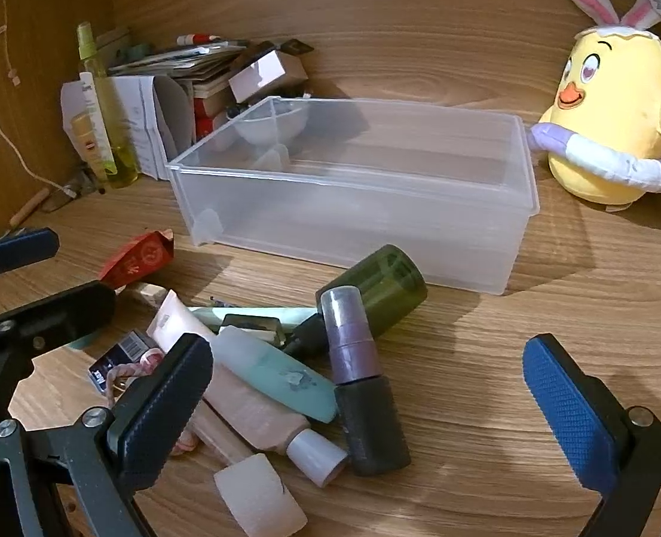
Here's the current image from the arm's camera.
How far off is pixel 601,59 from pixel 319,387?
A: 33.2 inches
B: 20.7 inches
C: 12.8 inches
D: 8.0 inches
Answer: C
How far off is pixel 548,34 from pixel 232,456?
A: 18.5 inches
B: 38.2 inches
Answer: A
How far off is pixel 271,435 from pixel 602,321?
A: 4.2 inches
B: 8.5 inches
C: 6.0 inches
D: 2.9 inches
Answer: B
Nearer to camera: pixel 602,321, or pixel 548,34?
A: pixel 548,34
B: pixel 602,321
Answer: B
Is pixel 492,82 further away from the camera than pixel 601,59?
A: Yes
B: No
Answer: A
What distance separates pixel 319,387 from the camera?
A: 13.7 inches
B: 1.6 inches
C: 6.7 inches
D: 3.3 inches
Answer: C
